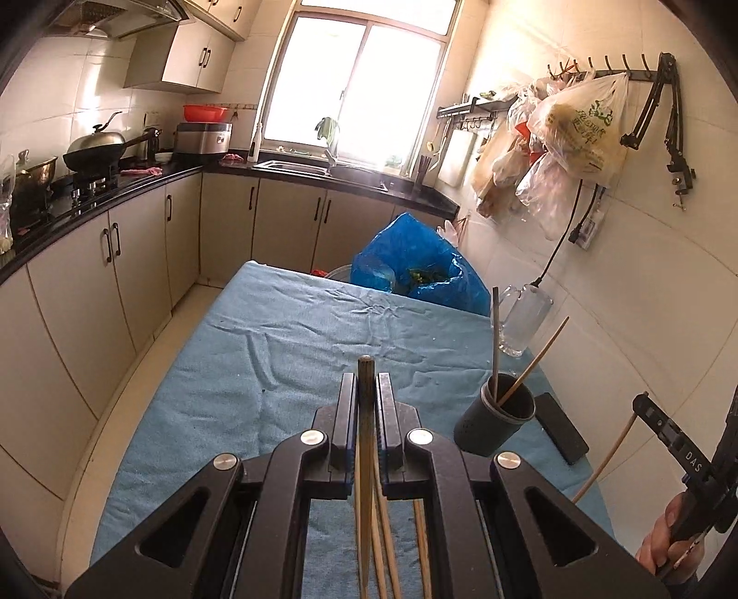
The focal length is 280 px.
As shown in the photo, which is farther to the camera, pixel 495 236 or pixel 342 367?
pixel 495 236

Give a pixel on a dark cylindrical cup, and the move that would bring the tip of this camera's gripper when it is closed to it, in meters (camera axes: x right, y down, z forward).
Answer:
[496,415], offset (0.154, 0.093, 0.164)

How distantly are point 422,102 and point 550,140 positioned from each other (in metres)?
1.521

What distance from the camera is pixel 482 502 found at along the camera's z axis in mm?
64

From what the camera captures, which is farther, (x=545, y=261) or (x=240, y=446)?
(x=545, y=261)

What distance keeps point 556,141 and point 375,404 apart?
2.437 ft

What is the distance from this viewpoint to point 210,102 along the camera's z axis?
1392 mm

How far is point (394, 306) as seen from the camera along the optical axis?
2.006 ft

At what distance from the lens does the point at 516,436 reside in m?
0.385

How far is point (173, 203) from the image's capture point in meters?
1.052

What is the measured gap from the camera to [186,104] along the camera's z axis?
1306 mm

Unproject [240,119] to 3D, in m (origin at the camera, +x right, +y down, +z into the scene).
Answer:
(-0.881, -1.319, 1.511)

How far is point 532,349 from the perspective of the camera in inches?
29.34

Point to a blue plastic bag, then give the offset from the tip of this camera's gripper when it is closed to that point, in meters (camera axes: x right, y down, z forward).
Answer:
(415, 258), offset (0.160, -0.196, 0.772)

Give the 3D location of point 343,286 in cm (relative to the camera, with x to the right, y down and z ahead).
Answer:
(-5.0, -4.7, 62.0)

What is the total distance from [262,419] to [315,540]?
158 millimetres

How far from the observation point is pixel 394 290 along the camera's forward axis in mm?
890

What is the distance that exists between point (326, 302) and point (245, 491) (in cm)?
49.9

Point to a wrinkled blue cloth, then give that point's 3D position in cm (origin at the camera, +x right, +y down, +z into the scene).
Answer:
(286, 350), at (-12.2, 6.5, 41.7)

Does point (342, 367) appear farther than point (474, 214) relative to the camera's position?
No
